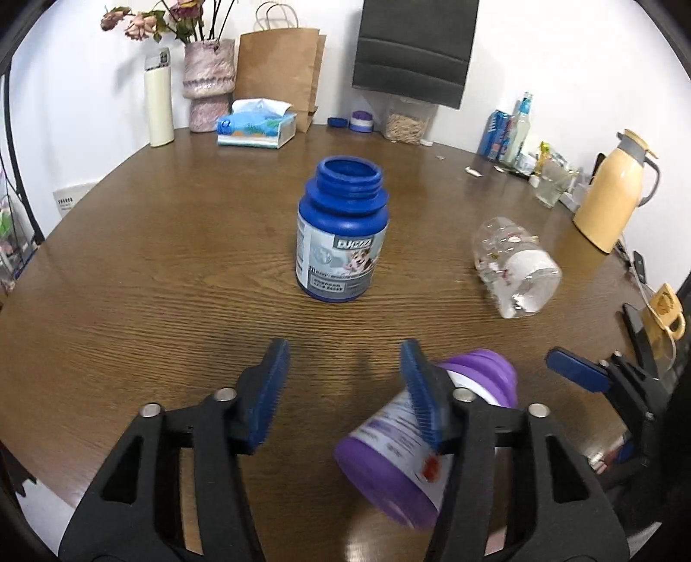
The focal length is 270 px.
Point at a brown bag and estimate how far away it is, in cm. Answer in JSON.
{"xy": [279, 63], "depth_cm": 45.0}
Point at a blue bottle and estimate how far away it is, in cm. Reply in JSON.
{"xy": [341, 209], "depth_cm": 15.4}
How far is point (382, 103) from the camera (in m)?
0.600
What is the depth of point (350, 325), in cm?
19.6
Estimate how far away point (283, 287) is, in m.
0.212
